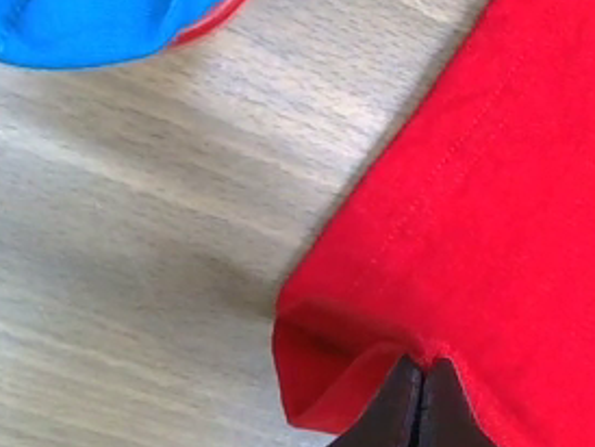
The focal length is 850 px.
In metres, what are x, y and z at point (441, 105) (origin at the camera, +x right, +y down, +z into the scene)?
(0.037, -0.030, 0.217)

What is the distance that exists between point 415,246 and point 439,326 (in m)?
0.022

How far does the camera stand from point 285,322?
21.4 centimetres

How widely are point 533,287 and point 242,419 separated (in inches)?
3.33

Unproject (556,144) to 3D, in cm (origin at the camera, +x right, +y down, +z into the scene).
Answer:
(7.0, -2.2, 22.3)

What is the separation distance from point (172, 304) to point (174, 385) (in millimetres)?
20

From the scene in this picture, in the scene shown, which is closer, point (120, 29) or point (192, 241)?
point (120, 29)

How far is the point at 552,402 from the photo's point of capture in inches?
9.14

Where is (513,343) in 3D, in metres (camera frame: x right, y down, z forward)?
(0.059, 0.033, 0.227)

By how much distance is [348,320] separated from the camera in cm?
20.7

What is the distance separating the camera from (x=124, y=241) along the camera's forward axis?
21.0 cm

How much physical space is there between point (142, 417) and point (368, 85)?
0.323ft

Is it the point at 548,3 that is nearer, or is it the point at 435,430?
the point at 435,430

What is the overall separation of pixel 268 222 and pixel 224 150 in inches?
0.79

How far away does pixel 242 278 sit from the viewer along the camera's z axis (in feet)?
0.705

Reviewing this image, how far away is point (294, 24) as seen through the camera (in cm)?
21.1

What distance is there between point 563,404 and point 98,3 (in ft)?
0.581

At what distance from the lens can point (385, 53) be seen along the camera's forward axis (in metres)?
0.215

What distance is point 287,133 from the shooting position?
0.700 feet

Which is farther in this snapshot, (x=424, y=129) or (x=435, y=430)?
(x=424, y=129)

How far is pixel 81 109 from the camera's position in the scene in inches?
8.08
